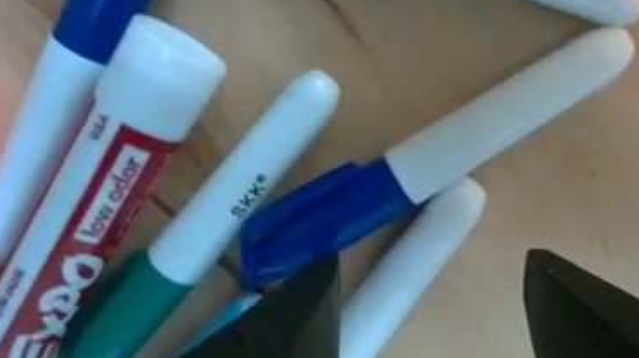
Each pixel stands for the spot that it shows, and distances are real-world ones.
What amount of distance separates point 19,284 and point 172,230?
0.099 feet

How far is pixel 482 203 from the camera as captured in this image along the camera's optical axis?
115 millimetres

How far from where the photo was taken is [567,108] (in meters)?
0.107

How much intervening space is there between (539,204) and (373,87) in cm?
4.3

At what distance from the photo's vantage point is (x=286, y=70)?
0.115m

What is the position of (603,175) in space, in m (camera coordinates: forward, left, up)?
(0.112, -0.060, 0.001)

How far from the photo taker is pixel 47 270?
114mm

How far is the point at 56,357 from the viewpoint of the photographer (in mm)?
128

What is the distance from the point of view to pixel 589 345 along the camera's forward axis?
0.079m

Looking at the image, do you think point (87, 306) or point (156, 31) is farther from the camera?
point (87, 306)

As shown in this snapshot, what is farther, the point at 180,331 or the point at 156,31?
the point at 180,331

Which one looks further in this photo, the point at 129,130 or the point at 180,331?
the point at 180,331

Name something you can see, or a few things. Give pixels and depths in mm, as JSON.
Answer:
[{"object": "white marker", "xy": [402, 284], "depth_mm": 118}]

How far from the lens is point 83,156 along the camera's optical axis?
0.107m

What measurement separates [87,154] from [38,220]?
0.058ft

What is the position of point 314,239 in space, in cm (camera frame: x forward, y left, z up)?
(11.4, 0.1, -1.2)

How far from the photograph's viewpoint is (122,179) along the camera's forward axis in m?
0.108
